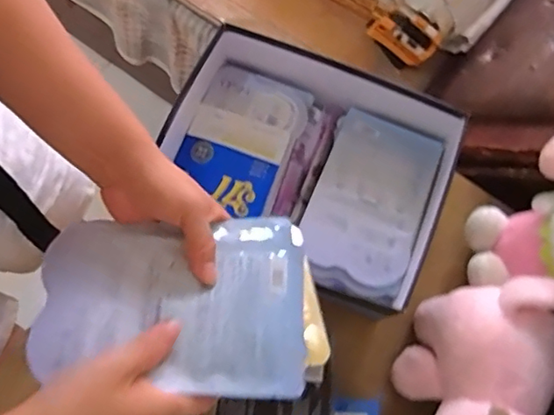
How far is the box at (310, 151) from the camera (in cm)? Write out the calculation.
Edge pixels: (166, 118), (437, 220)
Physical size ≈ 32.0 cm
Size in the image = √((437 - 166)² + (220 - 118)²) = 290 px
Focal length ≈ 550 px
Distance from the camera = focal length · physical size / size in the image = 550 · 32.0 / 290 = 60.7 cm
